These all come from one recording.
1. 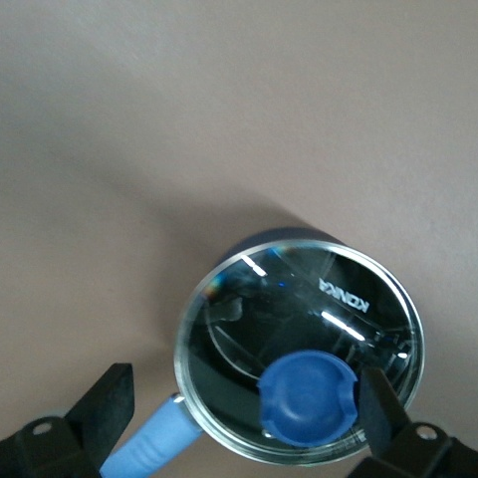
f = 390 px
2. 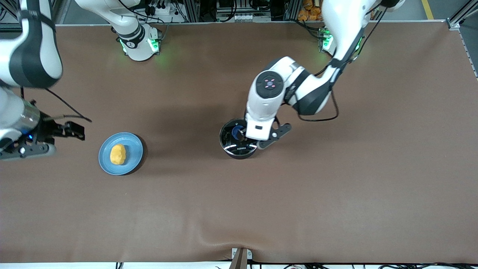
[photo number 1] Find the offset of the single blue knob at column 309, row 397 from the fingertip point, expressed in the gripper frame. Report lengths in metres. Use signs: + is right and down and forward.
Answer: 0.031, 0.030, 0.053
